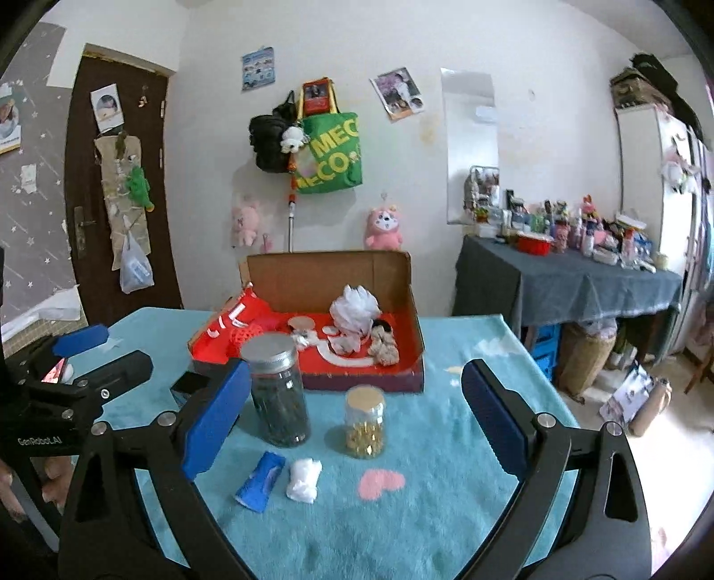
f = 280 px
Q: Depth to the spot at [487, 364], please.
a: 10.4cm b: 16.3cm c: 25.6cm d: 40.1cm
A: d
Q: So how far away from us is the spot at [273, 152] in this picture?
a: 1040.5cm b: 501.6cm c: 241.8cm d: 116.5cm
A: d
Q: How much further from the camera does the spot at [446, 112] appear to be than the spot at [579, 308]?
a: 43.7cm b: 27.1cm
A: a
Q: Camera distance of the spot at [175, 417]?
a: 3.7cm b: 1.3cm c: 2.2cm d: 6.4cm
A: d
